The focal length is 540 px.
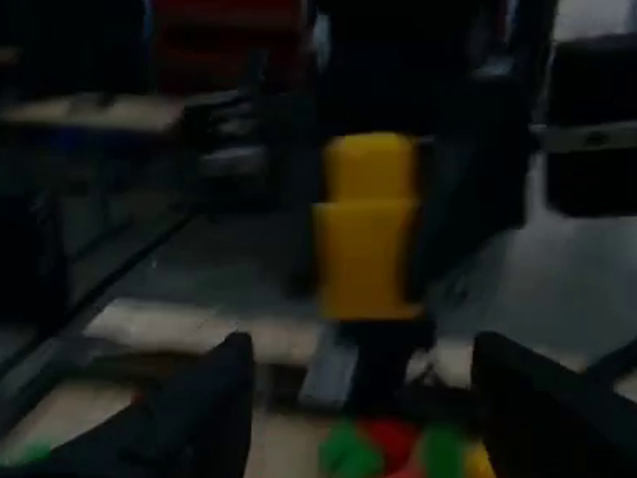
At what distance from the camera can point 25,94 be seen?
3351 millimetres

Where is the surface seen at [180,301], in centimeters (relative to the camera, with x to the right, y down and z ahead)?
(-64.1, 28.8, 250.6)

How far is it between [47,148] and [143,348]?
3317 mm

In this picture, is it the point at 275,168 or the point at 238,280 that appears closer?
the point at 275,168

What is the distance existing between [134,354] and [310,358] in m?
0.21

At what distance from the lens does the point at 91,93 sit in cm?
344.1

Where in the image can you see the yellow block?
[367, 228]

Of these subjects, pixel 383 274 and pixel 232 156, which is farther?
pixel 232 156

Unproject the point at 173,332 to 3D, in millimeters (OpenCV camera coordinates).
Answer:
(-192, 124, 713)

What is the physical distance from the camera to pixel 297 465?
50.8cm

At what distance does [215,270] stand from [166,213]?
979mm

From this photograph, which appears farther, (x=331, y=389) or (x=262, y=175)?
(x=331, y=389)

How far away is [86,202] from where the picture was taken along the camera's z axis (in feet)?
11.94

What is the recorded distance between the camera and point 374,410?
549 mm

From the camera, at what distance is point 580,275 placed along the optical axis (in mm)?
2829

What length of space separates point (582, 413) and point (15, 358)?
7.799 feet

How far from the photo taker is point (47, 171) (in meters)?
3.51

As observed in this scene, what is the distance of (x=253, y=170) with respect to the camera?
0.762 feet
